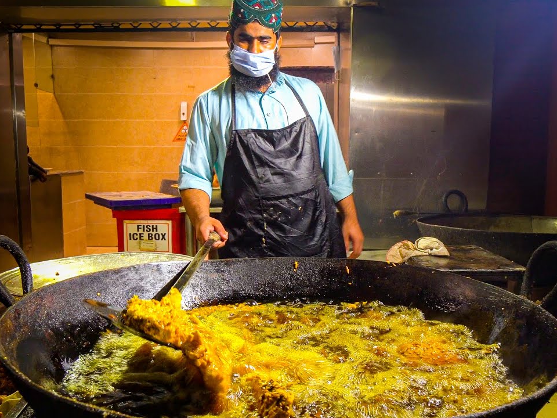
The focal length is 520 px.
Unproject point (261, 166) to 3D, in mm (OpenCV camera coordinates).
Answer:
(-78, -197, 2421)

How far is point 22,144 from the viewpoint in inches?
169

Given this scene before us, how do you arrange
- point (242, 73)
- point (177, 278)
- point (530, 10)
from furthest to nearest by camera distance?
point (530, 10), point (242, 73), point (177, 278)

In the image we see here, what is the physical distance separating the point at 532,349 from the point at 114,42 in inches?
249

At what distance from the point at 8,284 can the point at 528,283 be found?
1.58 meters

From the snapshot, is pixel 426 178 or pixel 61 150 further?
pixel 61 150

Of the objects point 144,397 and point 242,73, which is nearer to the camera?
point 144,397

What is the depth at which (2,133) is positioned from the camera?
4030 mm

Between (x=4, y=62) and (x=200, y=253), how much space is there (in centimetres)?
355

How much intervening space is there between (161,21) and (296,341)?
310 centimetres

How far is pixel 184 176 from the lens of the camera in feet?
7.81

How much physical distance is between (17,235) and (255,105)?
290 centimetres

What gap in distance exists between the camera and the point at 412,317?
1.49 m

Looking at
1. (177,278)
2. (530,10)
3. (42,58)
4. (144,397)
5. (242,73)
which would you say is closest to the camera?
(144,397)

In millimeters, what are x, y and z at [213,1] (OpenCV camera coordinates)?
(-417, -1322, 3290)

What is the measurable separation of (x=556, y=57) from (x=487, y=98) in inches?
25.2

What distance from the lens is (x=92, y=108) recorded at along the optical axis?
6.57m

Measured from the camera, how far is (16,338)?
1.01m

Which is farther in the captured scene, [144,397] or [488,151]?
[488,151]

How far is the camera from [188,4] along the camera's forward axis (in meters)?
3.33

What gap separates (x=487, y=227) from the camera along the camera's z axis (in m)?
3.37

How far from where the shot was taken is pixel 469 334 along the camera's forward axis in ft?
4.46

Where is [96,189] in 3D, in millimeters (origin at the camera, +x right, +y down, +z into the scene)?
(-2388, -255, 6728)
